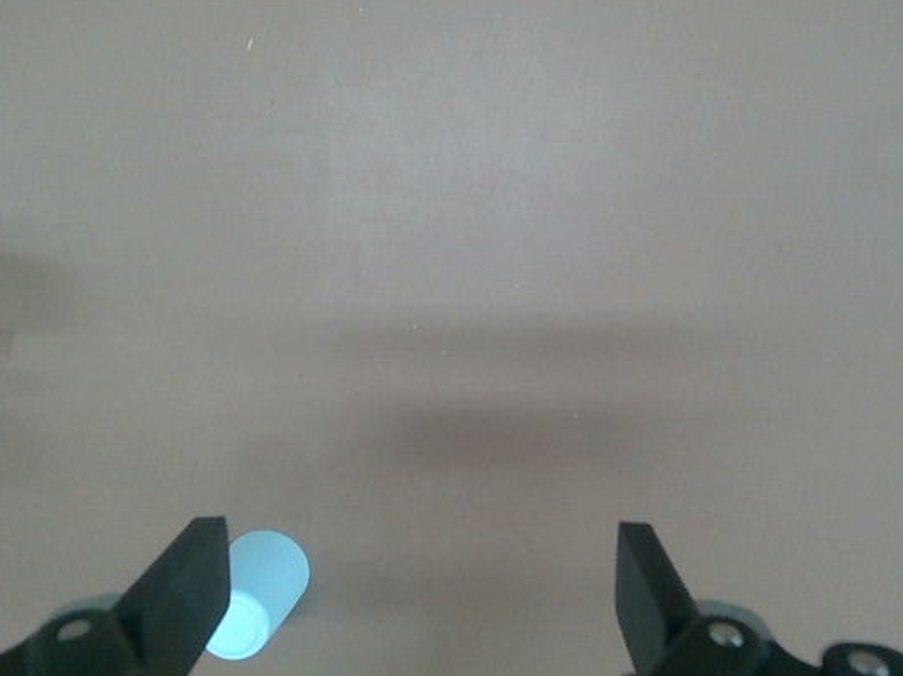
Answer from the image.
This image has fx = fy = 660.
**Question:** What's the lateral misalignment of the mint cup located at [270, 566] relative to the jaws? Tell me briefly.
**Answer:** 0.149 meters to the left, roughly.

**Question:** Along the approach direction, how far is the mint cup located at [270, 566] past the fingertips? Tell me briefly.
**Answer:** Approximately 0.344 meters.

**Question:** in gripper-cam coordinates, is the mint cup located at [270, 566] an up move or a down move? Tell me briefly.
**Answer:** Looks like down.

